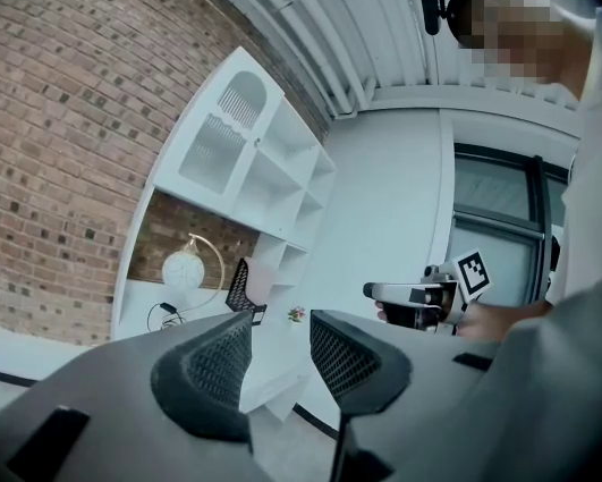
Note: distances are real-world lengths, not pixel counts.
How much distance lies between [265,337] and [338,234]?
83.3 cm

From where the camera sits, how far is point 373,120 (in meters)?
1.385

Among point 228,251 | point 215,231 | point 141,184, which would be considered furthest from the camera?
point 228,251

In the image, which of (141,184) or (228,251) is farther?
(228,251)

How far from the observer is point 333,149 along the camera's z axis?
4.938 feet

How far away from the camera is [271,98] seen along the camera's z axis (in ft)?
2.015

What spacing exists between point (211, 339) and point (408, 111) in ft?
6.591

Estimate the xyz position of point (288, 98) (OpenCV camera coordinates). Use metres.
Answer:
(-0.070, -1.120, 1.082)

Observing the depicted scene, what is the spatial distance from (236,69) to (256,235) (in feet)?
3.211

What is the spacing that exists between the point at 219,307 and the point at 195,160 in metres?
0.810

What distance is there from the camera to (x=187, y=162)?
444 millimetres

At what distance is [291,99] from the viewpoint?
1114 mm

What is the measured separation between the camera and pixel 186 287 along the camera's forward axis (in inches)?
17.24

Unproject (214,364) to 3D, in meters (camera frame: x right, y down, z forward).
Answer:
(-0.043, 0.066, 0.073)

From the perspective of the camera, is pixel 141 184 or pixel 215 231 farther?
pixel 215 231

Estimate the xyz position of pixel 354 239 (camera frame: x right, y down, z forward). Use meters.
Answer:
(0.375, -0.005, 1.194)

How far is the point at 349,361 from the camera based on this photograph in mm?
76

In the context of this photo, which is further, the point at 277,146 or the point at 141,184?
the point at 277,146

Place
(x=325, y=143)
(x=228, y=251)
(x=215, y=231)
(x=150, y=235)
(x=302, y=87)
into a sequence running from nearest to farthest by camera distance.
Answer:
(x=150, y=235), (x=215, y=231), (x=228, y=251), (x=302, y=87), (x=325, y=143)

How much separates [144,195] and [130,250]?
185 millimetres

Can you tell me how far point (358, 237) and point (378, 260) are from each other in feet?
0.666

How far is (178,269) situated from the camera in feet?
1.374

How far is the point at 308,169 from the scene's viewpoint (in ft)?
3.278
